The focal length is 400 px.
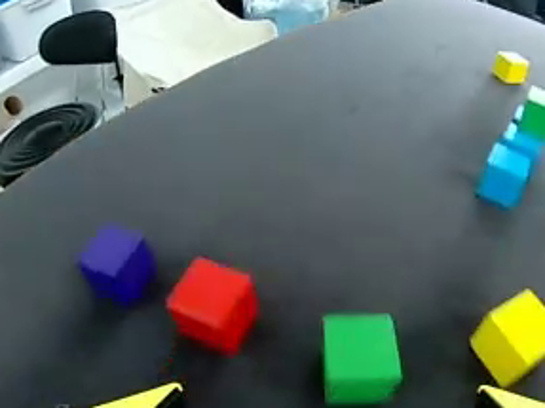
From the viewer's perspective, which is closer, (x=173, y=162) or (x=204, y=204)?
(x=204, y=204)

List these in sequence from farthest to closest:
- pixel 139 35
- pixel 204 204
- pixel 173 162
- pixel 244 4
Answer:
pixel 244 4 > pixel 139 35 > pixel 173 162 > pixel 204 204

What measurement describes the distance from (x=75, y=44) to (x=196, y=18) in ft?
2.17

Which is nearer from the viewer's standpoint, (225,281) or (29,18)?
(225,281)

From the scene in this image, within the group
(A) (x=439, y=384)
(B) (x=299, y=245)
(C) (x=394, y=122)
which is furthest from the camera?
(C) (x=394, y=122)

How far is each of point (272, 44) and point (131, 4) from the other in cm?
109.6

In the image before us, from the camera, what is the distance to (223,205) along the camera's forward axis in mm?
269

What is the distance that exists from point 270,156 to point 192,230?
89 mm

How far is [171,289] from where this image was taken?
0.724 ft

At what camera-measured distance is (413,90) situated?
1.265ft

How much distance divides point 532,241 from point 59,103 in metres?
1.69

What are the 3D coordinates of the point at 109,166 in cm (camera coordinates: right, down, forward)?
(-13.6, -3.4, 31.4)

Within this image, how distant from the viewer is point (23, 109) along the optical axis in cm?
129.6

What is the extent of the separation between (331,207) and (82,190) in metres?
0.19

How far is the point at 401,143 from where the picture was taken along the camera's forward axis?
0.31 metres

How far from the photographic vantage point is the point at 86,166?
1.042ft

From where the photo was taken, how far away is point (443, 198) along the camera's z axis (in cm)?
26.4

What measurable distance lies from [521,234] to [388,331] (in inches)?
5.73

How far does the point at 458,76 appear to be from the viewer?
0.41m

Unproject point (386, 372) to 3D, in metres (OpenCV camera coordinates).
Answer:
(0.045, 0.068, 0.145)

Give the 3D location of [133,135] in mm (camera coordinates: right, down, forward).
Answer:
(-126, -63, 344)

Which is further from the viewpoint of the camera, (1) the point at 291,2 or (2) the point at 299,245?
(1) the point at 291,2

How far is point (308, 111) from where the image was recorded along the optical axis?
35.5 centimetres
